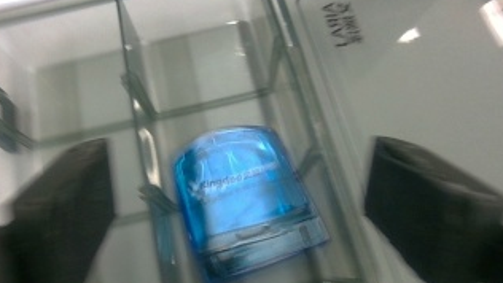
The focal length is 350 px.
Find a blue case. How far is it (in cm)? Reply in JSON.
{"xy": [245, 202], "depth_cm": 14.0}
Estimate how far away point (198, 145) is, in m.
0.150
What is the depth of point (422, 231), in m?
0.078
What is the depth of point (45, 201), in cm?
6.8
